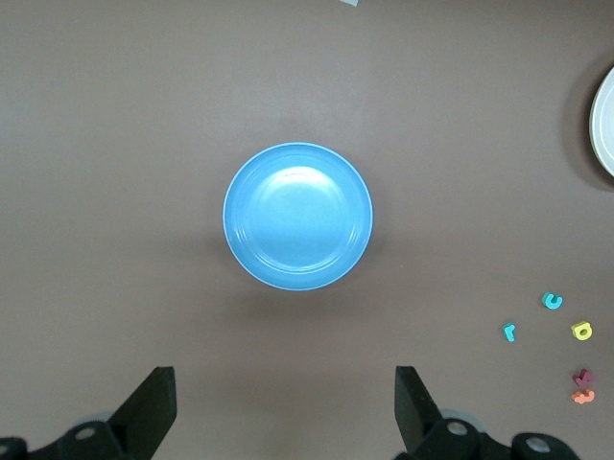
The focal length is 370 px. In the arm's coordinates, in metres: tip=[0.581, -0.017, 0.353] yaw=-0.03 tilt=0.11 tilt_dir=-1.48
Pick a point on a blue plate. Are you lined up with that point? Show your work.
Blue plate: pixel (297, 205)
Spot straight below the gripper: (298, 229)
Error right in the image ≈ -0.001 m
Error up in the image ≈ 0.033 m
Image right, in the arm's axes = (cos(yaw), sin(yaw)) = (cos(-0.03), sin(-0.03)) = (1.000, -0.030)
Image up, in the arm's axes = (-sin(yaw), cos(yaw)) = (0.030, 1.000)
Move = error right · image right + error up · image up = -0.001 · (1.000, -0.030) + 0.033 · (0.030, 1.000) = (0.000, 0.033) m
Target = tip + move = (0.581, -0.017) + (0.000, 0.033) = (0.581, 0.016) m
Distance to move = √(0.000² + 0.033²) = 0.033 m
Lined up (within 0.02 m)? 0.033 ≥ 0.02, so no
